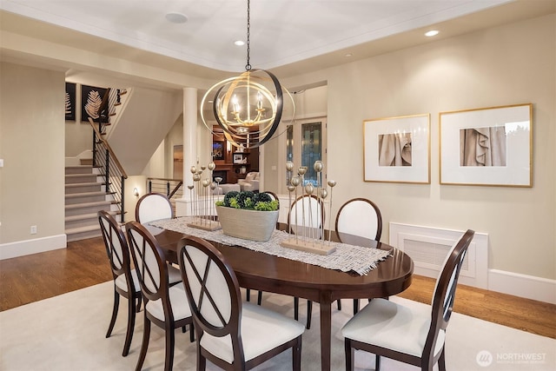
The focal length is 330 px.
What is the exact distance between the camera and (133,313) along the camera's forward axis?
2.22 meters

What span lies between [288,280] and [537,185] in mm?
2829

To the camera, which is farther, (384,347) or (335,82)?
(335,82)

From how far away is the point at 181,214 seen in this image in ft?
17.2

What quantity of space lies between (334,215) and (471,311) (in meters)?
2.05

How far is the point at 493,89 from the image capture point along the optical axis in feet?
10.7

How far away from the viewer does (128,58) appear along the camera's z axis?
418 centimetres

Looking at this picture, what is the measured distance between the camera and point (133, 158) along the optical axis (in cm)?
805

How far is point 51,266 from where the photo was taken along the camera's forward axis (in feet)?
13.4

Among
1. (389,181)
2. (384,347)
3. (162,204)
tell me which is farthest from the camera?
(389,181)

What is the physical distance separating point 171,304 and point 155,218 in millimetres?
1533

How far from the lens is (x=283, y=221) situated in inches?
185

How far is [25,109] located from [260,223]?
4275mm

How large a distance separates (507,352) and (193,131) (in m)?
4.56

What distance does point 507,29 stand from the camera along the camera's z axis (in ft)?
10.4

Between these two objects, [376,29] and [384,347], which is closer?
[384,347]

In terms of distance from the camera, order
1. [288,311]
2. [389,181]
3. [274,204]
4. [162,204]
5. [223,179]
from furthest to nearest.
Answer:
1. [223,179]
2. [389,181]
3. [162,204]
4. [288,311]
5. [274,204]

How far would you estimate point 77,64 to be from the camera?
12.7ft

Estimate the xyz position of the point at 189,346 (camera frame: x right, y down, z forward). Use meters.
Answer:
(-0.62, 1.13, 2.30)

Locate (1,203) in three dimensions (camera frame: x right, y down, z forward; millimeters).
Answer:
(-3674, 242, 4355)

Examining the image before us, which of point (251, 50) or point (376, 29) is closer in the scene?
point (376, 29)

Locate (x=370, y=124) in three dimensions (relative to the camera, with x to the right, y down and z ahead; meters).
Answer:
(1.16, -0.77, 4.13)

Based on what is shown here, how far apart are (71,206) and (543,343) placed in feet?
21.3
